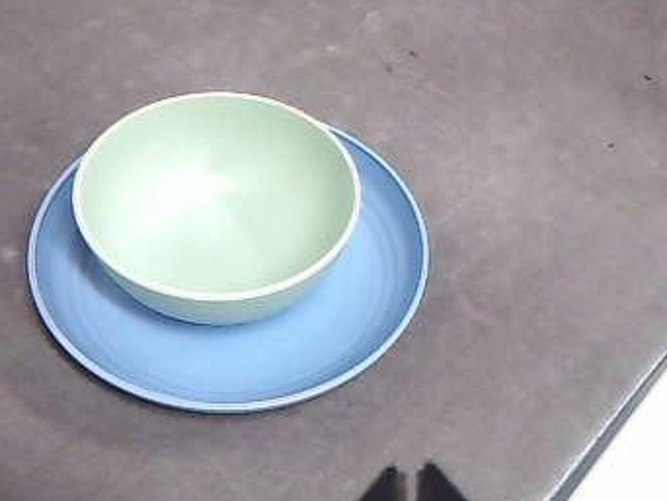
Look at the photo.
The z-distance from the camera to the plate at (x=359, y=320) is 0.464 m.
From the lens, the surface at (x=227, y=422) is about 0.430 m away.
The estimated depth of the surface at (x=283, y=55) from the camera is 0.602 m.
From the viewpoint of this photo, the bowl at (x=217, y=203) is 0.506 m away.
The Euclidean distance from the plate at (x=359, y=320) to the surface at (x=582, y=383) measures 0.121 m.
The z-distance from the camera to the surface at (x=377, y=215) is 0.507 m.
The Euclidean distance from the bowl at (x=217, y=203) to the surface at (x=260, y=176) measures 0.029 m.
